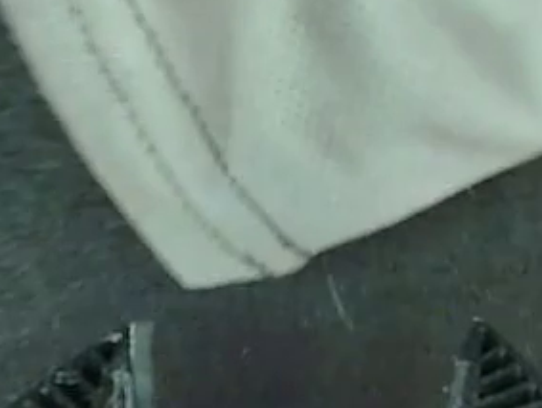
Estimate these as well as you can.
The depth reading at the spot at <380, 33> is 12.6cm.
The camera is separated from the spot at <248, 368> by 16.8cm.
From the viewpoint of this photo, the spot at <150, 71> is 12.8cm away.
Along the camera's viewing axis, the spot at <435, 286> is 15.8cm out.
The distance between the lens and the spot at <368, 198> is 14.4cm.
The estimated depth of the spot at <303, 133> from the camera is 13.6cm.
